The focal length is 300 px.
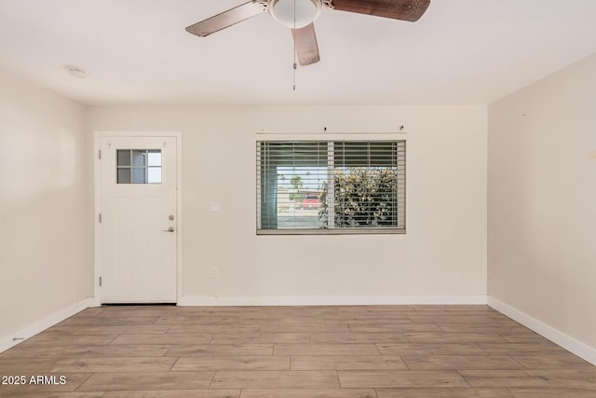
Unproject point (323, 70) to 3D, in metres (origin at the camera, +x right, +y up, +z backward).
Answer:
(0.22, 1.10, -2.59)

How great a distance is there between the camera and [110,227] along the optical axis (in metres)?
3.58

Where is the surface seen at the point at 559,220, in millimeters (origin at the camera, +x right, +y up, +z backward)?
(2304, -189, -2670)

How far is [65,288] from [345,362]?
301 centimetres

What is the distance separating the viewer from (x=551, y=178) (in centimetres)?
275

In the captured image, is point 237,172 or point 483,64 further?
point 237,172

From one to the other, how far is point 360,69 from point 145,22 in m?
1.64

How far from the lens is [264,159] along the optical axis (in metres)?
3.65

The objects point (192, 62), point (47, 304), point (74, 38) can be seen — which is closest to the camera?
point (74, 38)

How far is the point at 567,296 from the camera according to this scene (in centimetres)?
258

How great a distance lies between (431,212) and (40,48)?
155 inches

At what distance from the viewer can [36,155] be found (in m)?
2.90

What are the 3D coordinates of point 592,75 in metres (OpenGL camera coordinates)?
(2.29, 0.96, -2.35)

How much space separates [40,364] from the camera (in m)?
2.32

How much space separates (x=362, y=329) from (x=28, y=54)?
3600 mm

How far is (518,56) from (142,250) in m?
4.14

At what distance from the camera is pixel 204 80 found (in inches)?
111

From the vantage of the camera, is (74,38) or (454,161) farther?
(454,161)

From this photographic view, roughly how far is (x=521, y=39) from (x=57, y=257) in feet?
14.8

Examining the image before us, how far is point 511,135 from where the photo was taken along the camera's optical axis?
321 centimetres

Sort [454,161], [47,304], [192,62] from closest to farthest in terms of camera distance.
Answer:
[192,62], [47,304], [454,161]

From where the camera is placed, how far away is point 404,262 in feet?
11.8

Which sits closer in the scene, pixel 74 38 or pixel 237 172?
pixel 74 38
